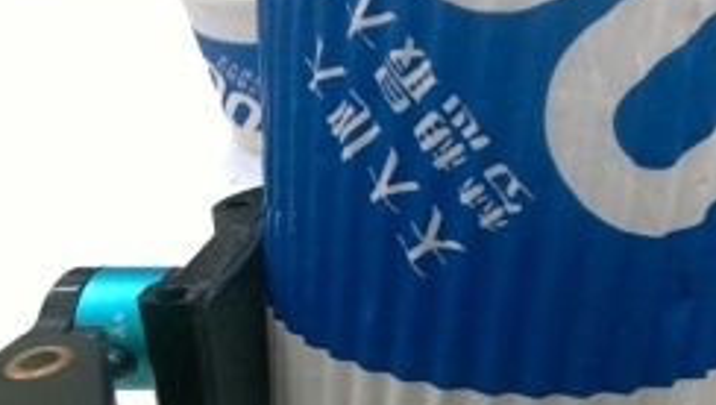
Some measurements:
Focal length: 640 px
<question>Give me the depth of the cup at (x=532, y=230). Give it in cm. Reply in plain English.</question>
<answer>The depth of the cup at (x=532, y=230) is 5.7 centimeters.</answer>
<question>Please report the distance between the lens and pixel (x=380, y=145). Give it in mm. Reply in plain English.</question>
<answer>The camera sees pixel (x=380, y=145) at a depth of 61 millimeters.</answer>
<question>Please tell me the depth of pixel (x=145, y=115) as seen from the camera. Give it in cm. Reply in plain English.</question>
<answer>Pixel (x=145, y=115) sits 38.5 centimeters from the camera.</answer>
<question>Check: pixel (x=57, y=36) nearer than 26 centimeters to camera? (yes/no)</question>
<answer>no</answer>
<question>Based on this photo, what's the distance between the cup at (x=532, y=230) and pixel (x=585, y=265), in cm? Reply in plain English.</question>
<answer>The estimated distance from pixel (x=585, y=265) to the cup at (x=532, y=230) is 0.6 centimeters.</answer>
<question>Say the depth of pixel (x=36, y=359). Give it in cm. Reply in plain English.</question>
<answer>The z-distance from the camera to pixel (x=36, y=359) is 7.0 centimeters.</answer>
